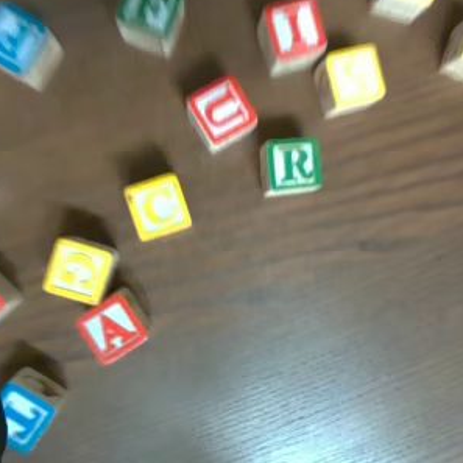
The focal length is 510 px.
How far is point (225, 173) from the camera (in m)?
0.31
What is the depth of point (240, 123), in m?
0.28
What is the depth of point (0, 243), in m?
0.30
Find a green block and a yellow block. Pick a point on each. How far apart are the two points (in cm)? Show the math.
Green block: at (292, 155), depth ≈ 28.6 cm
Yellow block: at (80, 265), depth ≈ 27.4 cm
Gap in the image plane ≈ 13.1 cm
Depth gap = 28.6 - 27.4 = 1.2 cm
Straight-line distance = √(gap in the image plane² + depth gap²) = √(13.1² + 1.2²) = 13.2 cm
